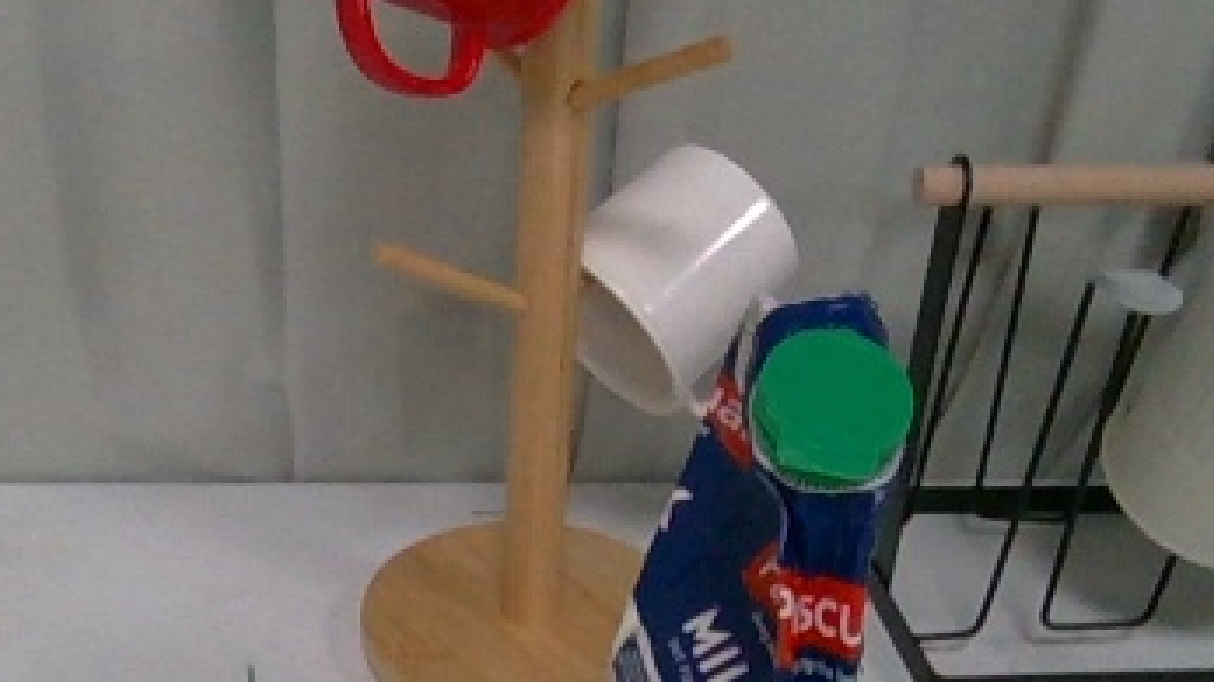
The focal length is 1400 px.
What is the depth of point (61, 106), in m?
0.506
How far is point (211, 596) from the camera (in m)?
0.558
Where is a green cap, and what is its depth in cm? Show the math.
Position in the image: (830, 396)
Edge pixels: (750, 407), (911, 407)
Size in the image = 911 − 750 = 161 px
Physical size ≈ 3.0 cm
Depth = focal length × physical size / size in the image = 1400 × 3.0 / 161 = 26.1 cm
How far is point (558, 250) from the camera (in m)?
0.441
